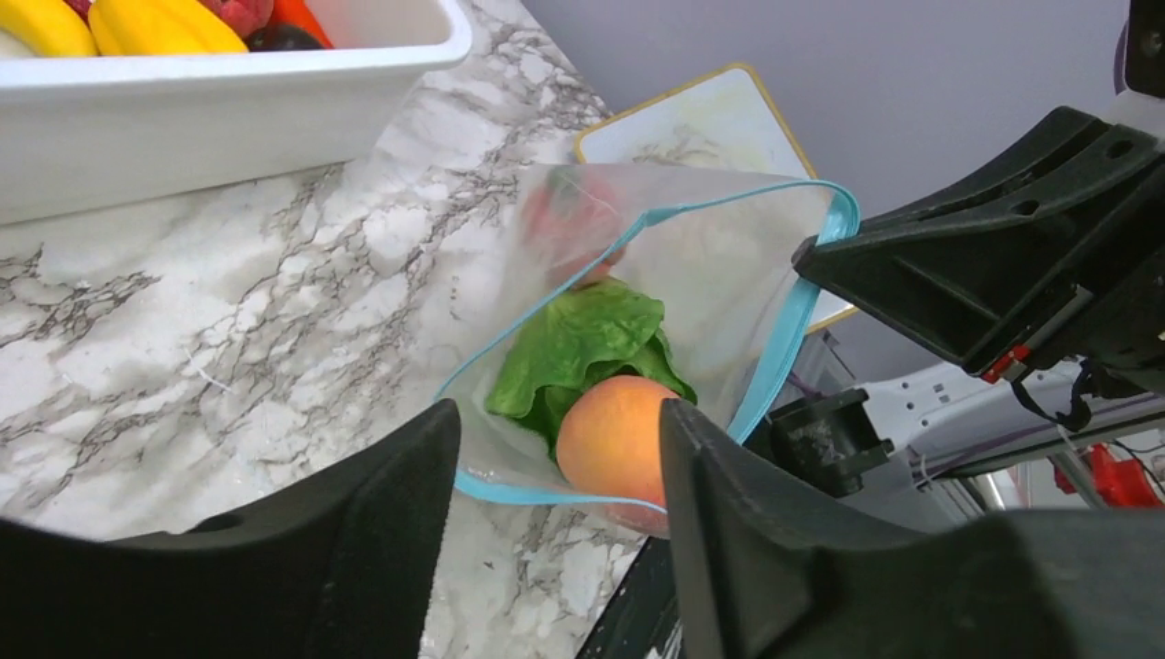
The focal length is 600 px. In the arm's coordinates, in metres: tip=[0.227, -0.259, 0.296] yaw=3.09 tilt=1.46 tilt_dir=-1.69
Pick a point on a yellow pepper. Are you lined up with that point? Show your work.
Yellow pepper: pixel (155, 30)
Spot straight below the gripper: (300, 584)
Offset right in the image ≈ -0.174 m
Offset up in the image ≈ 0.295 m
Image right, in the arm's axes = (cos(yaw), sin(yaw)) = (cos(3.09), sin(3.09)) = (-0.999, 0.052)
Image up, in the arm's axes = (-sin(yaw), cos(yaw)) = (-0.052, -0.999)
Move = offset right * image right + offset up * image up = -0.174 * (-0.999, 0.052) + 0.295 * (-0.052, -0.999) = (0.158, -0.304) m
Target = tip + move = (0.227, -0.259) + (0.158, -0.304) = (0.385, -0.563) m
Length of the move = sqrt(0.158^2 + (-0.304)^2) = 0.343 m
Lined up (within 0.02 m)? 0.343 >= 0.02, so no
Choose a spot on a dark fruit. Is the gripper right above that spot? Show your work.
Dark fruit: pixel (280, 37)
Spot straight below the gripper: (300, 584)
Offset right in the image ≈ -0.114 m
Offset up in the image ≈ 0.353 m
Image right, in the arm's axes = (cos(yaw), sin(yaw)) = (cos(3.09), sin(3.09)) = (-0.999, 0.052)
Image up, in the arm's axes = (-sin(yaw), cos(yaw)) = (-0.052, -0.999)
Move = offset right * image right + offset up * image up = -0.114 * (-0.999, 0.052) + 0.353 * (-0.052, -0.999) = (0.096, -0.359) m
Target = tip + move = (0.227, -0.259) + (0.096, -0.359) = (0.323, -0.618) m
Length of the move = sqrt(0.096^2 + (-0.359)^2) = 0.372 m
Lined up (within 0.02 m)? 0.372 >= 0.02, so no
